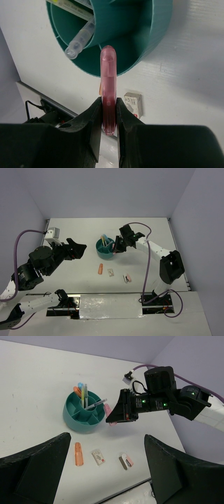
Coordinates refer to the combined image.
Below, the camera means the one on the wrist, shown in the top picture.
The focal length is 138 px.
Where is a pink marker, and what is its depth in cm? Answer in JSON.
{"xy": [108, 80], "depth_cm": 10.7}
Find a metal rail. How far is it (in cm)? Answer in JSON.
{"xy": [61, 107], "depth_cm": 49.9}
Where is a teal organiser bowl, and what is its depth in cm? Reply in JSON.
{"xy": [157, 31], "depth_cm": 13.7}
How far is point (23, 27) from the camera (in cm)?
41.2
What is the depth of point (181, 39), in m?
0.195
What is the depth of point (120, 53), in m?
0.186
